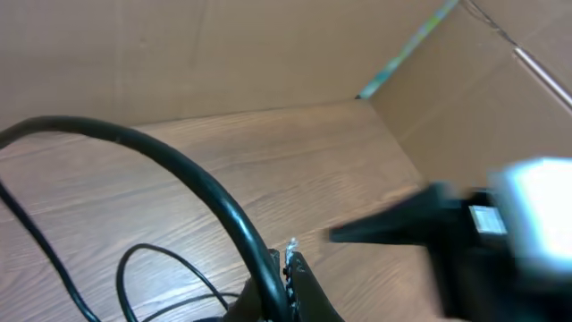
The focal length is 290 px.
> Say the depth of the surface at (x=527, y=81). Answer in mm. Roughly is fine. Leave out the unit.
758
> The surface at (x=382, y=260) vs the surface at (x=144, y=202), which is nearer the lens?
surface at (x=144, y=202)
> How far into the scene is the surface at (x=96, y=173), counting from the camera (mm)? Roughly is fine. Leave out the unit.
582
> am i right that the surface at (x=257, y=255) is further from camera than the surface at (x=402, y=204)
no
